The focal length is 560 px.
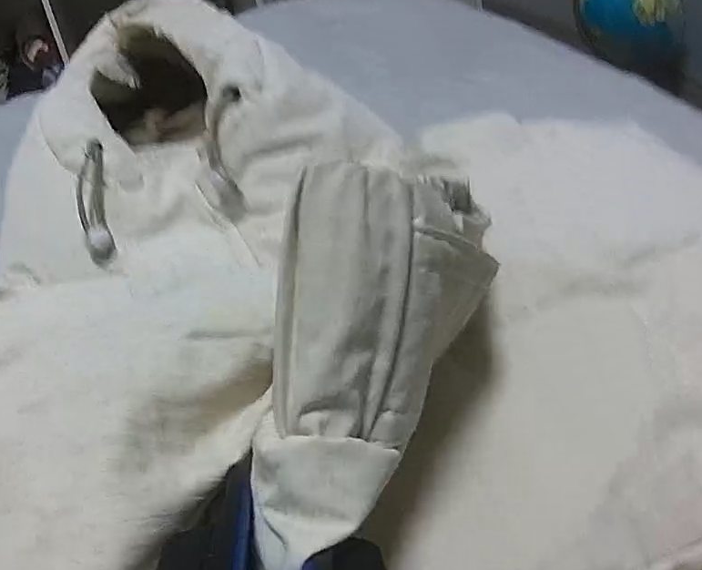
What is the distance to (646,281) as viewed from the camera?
185 millimetres

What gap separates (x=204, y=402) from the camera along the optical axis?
4.79 inches

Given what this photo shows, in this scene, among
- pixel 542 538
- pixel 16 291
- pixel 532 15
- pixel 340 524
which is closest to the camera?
pixel 340 524

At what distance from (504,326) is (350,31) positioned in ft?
1.944

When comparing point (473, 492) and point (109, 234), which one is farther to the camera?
point (109, 234)

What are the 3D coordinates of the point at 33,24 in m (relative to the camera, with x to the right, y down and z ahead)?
(-0.913, -0.828, 1.371)

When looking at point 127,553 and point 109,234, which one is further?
point 109,234

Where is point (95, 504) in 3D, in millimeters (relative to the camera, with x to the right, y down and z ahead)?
(-54, 46, 104)

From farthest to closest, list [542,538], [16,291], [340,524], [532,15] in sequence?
[532,15] > [16,291] > [542,538] > [340,524]

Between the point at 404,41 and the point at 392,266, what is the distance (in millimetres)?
593

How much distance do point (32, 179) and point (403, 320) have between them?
29.8 cm

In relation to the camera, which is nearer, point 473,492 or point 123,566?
point 123,566

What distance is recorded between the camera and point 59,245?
27.6 cm

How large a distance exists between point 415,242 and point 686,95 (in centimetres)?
159.9

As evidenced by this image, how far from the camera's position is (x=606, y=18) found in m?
1.147

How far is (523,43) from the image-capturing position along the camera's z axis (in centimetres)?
59.2

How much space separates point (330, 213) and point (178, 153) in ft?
0.769

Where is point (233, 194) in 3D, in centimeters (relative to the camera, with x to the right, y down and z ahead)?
(-6.0, -4.8, 28.6)

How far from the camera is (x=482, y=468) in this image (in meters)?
0.142

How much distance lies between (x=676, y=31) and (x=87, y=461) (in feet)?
4.887

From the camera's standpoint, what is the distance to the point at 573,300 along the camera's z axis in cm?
18.1

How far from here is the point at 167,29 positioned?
343 millimetres

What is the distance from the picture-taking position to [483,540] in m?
0.129
